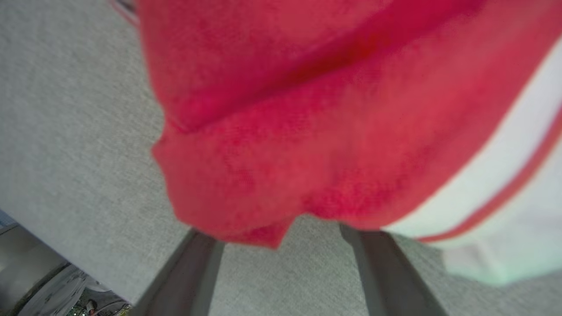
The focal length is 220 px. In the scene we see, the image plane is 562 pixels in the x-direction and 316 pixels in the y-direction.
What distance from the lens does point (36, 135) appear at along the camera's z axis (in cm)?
10.9

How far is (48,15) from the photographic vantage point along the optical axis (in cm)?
9.5

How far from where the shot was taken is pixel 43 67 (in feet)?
0.330

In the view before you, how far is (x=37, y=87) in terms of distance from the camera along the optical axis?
0.339 ft
